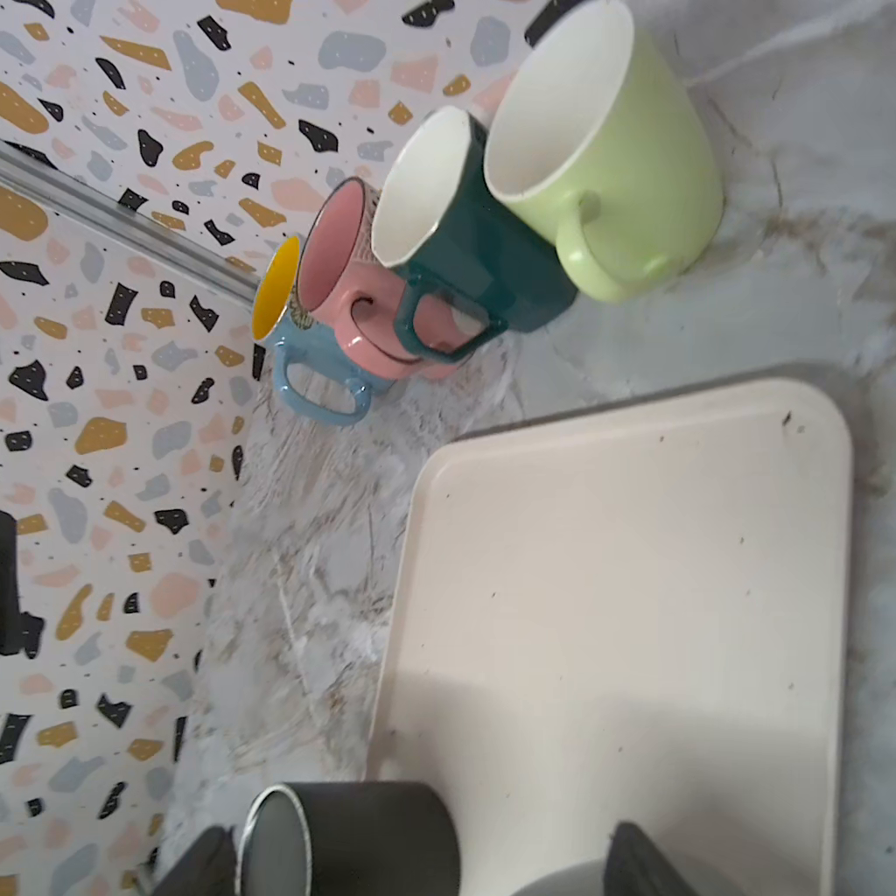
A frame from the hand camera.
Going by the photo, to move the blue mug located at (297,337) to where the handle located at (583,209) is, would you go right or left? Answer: right
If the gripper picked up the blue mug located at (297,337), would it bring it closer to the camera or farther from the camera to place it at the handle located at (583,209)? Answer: closer
